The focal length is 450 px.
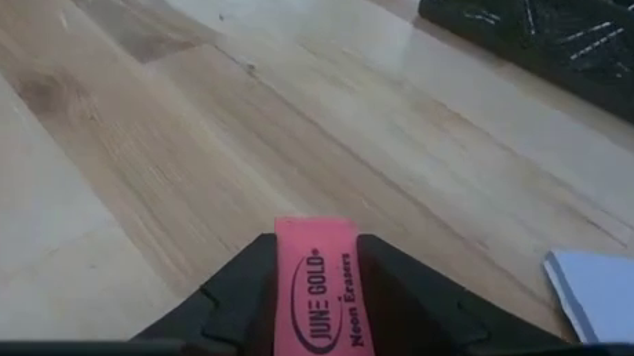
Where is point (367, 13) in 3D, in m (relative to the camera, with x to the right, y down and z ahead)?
(0.025, -0.083, 0.228)

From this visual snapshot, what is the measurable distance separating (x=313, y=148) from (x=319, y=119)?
0.052 feet

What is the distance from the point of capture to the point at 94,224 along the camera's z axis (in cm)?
11.5

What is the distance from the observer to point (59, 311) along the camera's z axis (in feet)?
0.321

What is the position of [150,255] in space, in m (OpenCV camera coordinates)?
(-0.043, 0.020, 0.112)

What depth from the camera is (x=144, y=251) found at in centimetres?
11.3

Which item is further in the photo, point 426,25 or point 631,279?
point 426,25

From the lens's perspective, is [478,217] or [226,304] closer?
[226,304]

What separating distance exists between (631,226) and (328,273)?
4.67 inches

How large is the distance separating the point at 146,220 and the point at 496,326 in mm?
90

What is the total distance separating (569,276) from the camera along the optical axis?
133mm

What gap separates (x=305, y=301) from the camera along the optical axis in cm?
9.3

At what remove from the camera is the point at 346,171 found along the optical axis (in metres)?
0.148

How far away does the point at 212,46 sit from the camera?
182 millimetres

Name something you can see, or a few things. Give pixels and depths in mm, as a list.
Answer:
- organizer [586, 13]: 191 mm
- pink eraser [319, 309]: 92 mm

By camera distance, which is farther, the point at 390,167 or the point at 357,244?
the point at 390,167

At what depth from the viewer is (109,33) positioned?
174 mm

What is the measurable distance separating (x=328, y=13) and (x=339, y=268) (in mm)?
157
